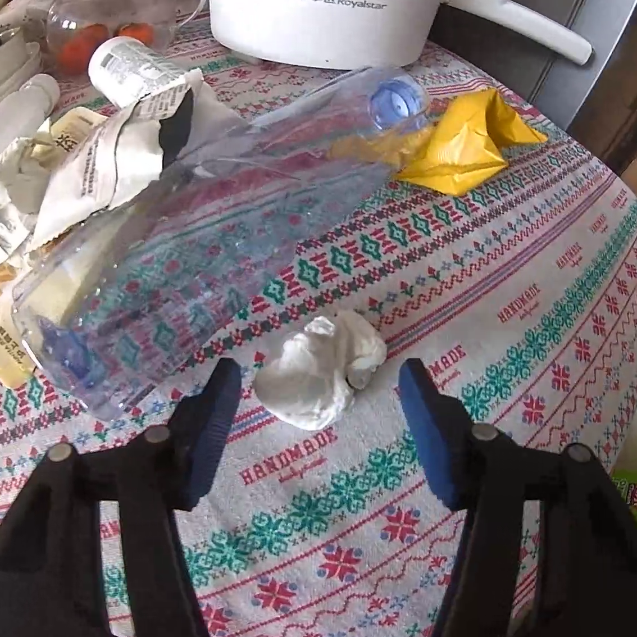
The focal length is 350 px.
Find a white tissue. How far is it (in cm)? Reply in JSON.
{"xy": [306, 386], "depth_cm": 11.0}
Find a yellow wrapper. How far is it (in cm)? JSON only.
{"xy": [478, 125], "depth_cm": 14.5}
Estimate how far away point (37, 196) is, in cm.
10.9
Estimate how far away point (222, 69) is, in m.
0.247
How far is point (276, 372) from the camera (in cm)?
11.0
